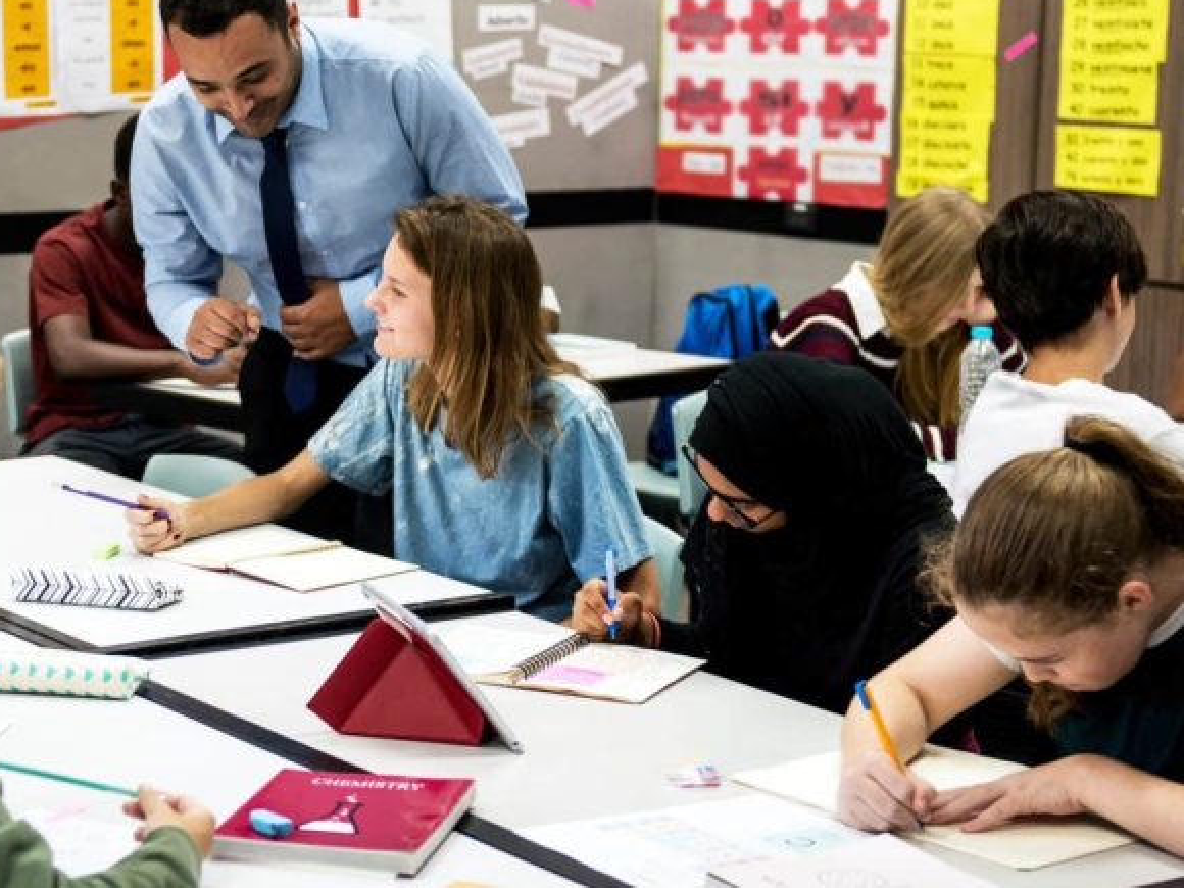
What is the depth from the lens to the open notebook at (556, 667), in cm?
268.0
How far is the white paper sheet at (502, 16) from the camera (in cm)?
609.4
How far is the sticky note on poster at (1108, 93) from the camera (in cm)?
507.4
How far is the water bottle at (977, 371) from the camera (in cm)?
420.3
